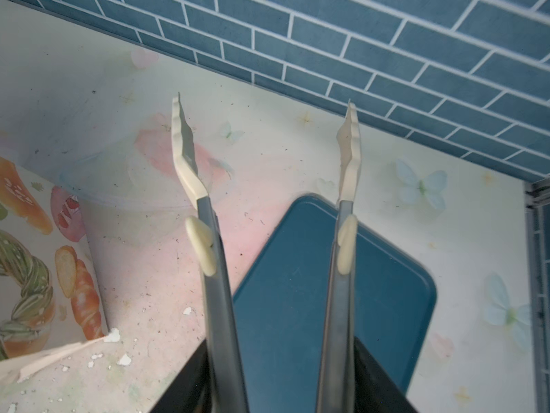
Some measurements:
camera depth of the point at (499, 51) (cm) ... 31.6
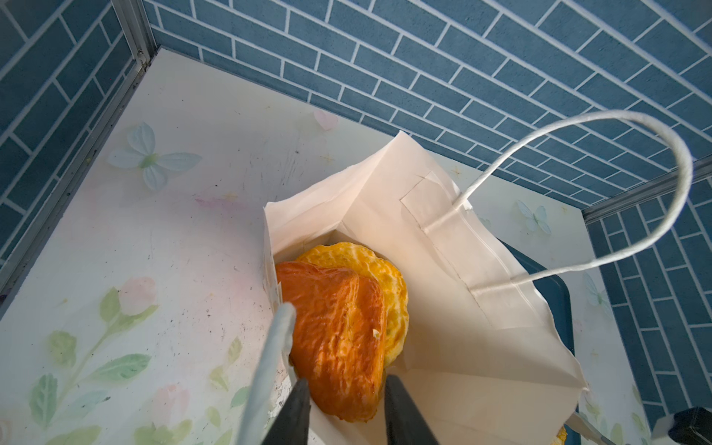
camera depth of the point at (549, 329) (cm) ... 16.2
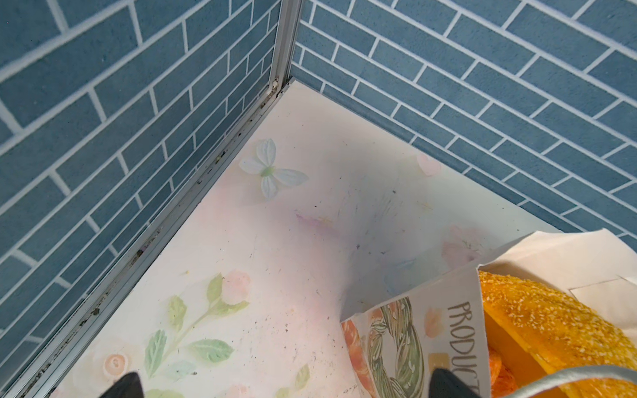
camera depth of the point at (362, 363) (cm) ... 35.7
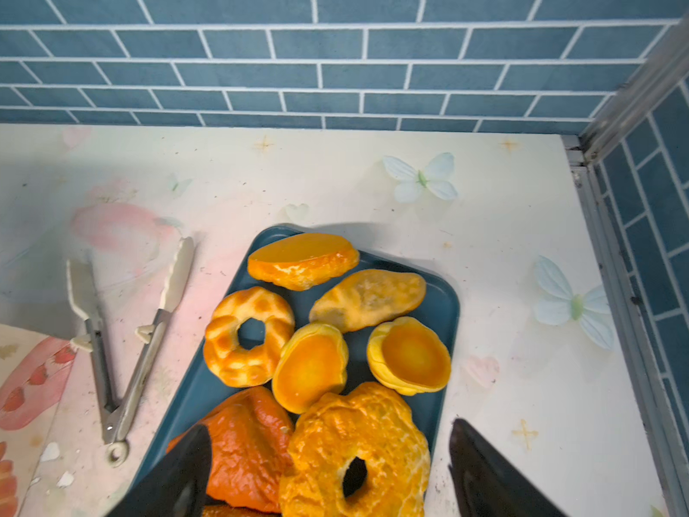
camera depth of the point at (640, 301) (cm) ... 40.7
